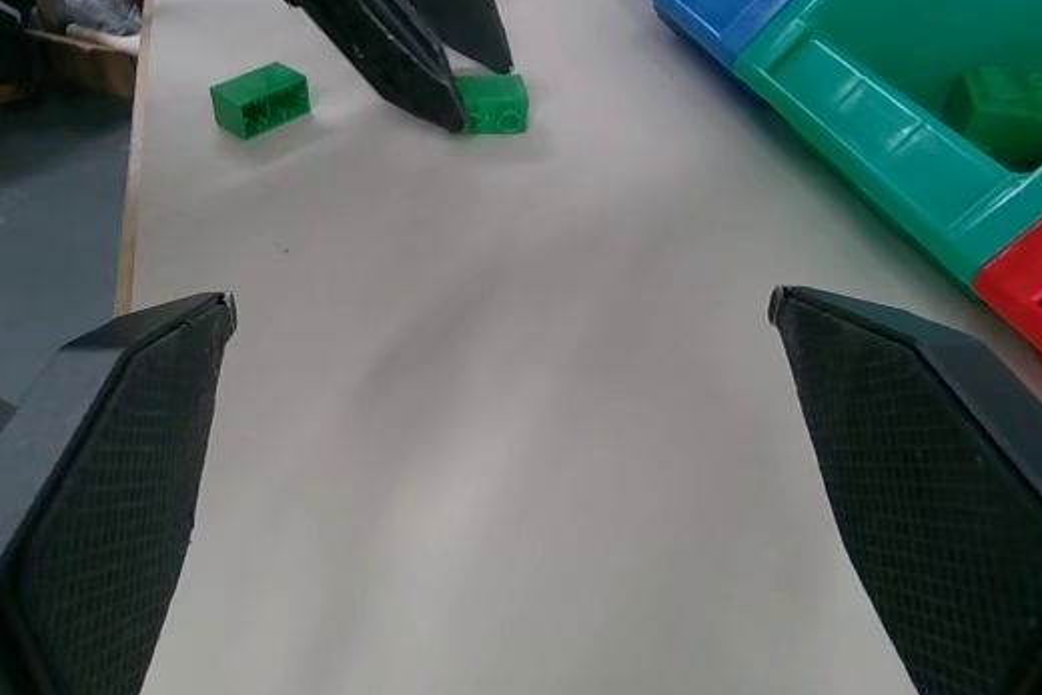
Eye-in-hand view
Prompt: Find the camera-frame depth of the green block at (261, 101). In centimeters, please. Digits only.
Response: 28.1

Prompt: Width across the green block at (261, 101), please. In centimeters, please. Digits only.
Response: 2.2

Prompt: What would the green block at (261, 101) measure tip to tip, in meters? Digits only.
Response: 0.034

